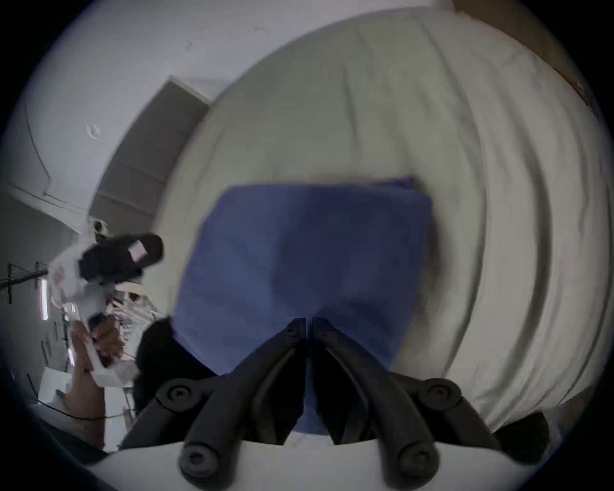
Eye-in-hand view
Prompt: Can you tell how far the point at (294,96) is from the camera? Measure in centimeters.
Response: 22.5 cm.

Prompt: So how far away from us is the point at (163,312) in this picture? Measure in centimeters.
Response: Approximately 32.3 cm.

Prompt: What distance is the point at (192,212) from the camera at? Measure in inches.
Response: The camera is 12.0 in from the point at (192,212).

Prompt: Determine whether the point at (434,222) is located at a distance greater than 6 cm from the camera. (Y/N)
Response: Y

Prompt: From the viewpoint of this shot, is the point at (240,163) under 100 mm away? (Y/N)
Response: N

